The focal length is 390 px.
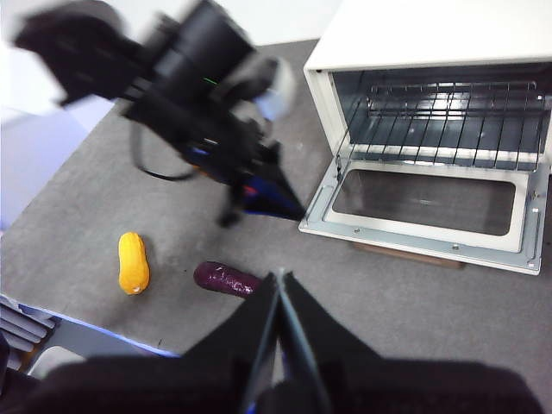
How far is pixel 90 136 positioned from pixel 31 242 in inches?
12.75

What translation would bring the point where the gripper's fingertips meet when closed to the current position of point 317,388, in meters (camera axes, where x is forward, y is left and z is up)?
(-0.059, -0.007, -0.009)

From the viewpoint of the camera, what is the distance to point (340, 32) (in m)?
0.527

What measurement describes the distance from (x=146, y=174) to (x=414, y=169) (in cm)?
54.2

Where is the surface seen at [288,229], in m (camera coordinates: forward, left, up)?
(0.614, -0.009, -0.038)

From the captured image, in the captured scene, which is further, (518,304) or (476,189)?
(476,189)

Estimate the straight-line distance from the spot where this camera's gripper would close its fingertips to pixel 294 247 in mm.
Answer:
459

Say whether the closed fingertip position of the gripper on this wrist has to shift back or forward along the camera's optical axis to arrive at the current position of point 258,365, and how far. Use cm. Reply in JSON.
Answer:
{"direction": "back", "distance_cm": 5.1}

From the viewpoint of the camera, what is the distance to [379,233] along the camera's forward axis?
0.535 meters

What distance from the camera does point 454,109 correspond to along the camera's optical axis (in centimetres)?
58.5

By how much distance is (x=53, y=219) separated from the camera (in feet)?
2.741

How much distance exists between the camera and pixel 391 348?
0.457 m

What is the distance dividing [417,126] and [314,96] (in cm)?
17.3

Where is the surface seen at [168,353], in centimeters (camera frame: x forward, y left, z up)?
(55.1, 16.1, -20.8)

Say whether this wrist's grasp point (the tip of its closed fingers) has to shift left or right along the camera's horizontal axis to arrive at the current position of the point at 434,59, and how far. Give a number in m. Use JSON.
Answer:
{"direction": "right", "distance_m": 0.167}

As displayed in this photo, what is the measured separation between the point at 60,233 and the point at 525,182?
2.712 feet

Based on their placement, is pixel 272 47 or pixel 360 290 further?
pixel 272 47

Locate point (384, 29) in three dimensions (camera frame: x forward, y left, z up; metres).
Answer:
(0.496, -0.129, 0.224)

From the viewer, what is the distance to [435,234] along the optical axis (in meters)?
0.519

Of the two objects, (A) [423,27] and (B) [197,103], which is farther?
(A) [423,27]

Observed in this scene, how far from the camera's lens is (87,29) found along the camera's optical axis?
27.4cm

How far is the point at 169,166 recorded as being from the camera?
81.7cm

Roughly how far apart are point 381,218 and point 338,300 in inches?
5.50

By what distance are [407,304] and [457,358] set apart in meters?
0.080

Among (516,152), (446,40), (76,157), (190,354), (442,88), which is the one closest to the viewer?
(190,354)

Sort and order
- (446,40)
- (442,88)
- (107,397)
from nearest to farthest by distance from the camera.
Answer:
1. (107,397)
2. (446,40)
3. (442,88)

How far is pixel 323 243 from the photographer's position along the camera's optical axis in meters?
0.579
